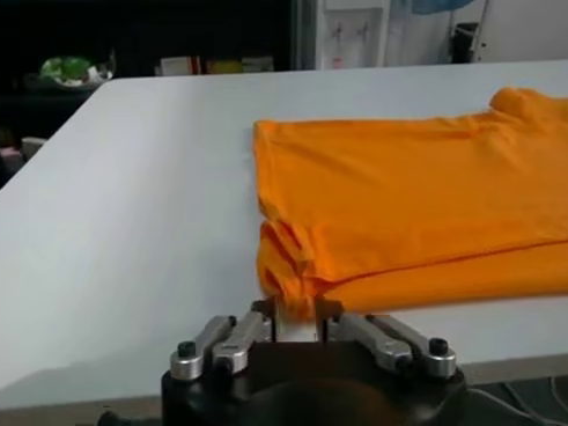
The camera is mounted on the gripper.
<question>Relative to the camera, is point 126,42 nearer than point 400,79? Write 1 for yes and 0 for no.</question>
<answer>0</answer>
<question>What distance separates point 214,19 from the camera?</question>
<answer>About 1.73 m from the camera.</answer>
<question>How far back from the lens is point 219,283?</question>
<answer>I'd say 0.27 m.</answer>
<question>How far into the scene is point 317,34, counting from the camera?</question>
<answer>It's about 1.50 m away.</answer>
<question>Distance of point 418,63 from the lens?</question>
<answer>1.97 m.</answer>
